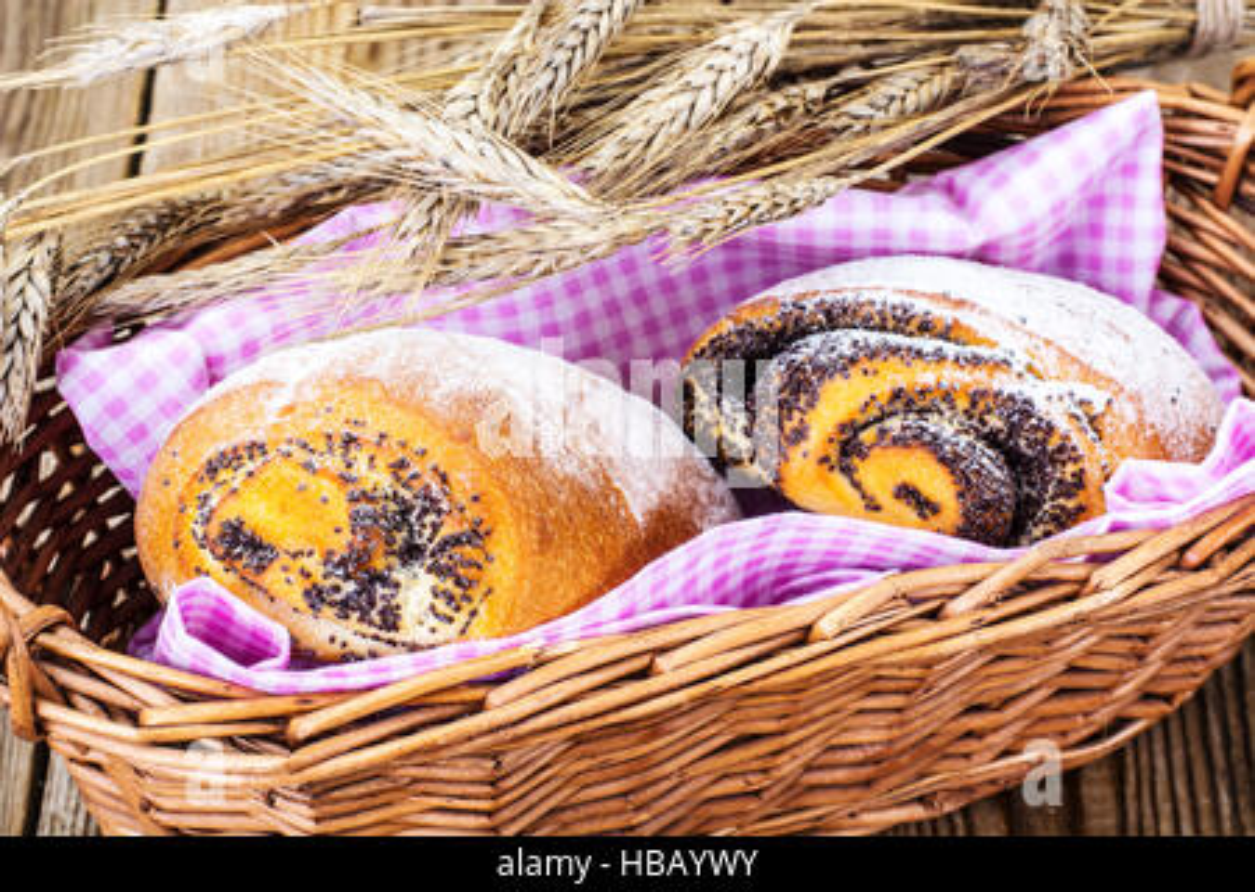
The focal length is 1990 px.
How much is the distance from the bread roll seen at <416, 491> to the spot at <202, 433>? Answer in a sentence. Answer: The vector from the bread roll seen at <416, 491> to the spot at <202, 433> has a length of 5.4 cm.
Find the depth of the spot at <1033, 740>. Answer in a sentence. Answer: Looking through the camera, the spot at <1033, 740> is about 45.8 cm away.
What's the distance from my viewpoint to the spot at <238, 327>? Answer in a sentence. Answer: The spot at <238, 327> lies at roughly 48.0 cm from the camera.
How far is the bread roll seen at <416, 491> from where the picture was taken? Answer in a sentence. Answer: The bread roll seen at <416, 491> sits 42.3 cm from the camera.
